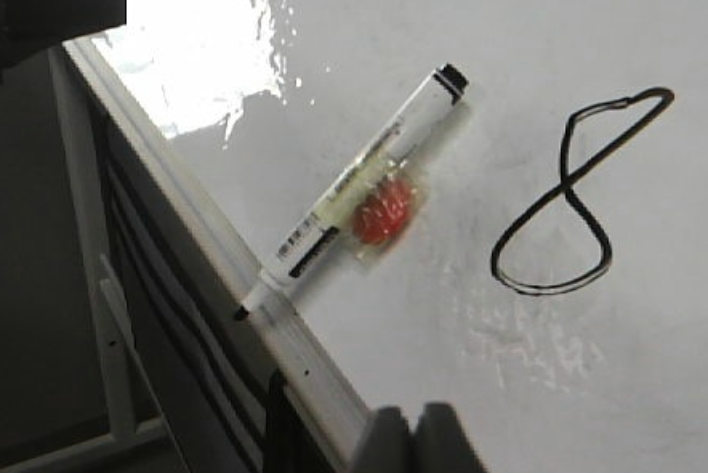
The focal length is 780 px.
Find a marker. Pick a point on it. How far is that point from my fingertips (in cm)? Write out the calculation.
Where the fingertips would meet: at (416, 462), depth ≈ 11.7 cm
Marker: at (442, 88), depth ≈ 31.3 cm
Forward = object depth − fingertip depth = 31.3 − 11.7 = 19.6 cm
Right of the fingertips ≈ 1.2 cm
Down from the fingertips ≈ -9.6 cm
Total distance = √(forward² + right² + down²) = √(19.6² + 1.2² + (-9.6)²) = 21.9 cm
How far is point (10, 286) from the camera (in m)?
1.07
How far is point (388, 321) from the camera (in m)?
0.31
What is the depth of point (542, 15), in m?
0.33
